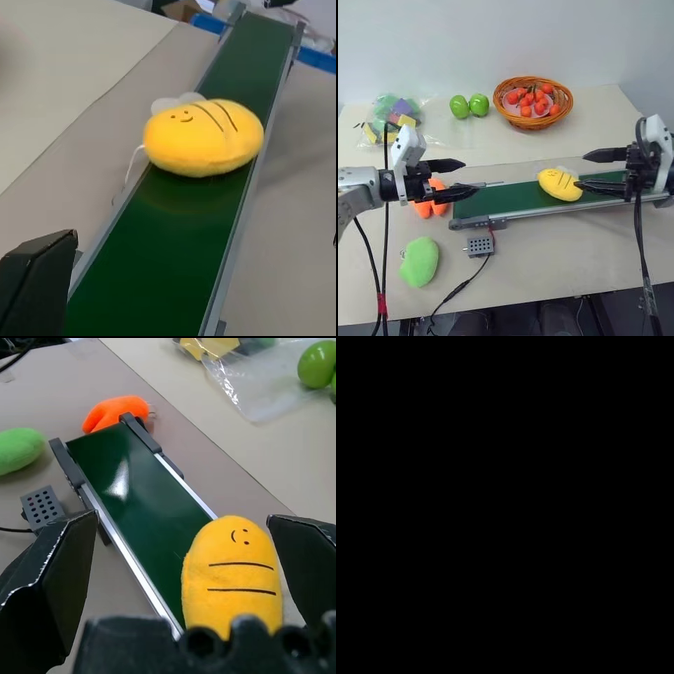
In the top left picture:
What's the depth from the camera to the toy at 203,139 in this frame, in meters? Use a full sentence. Relative to the camera, the toy at 203,139 sits at a depth of 0.288 m.
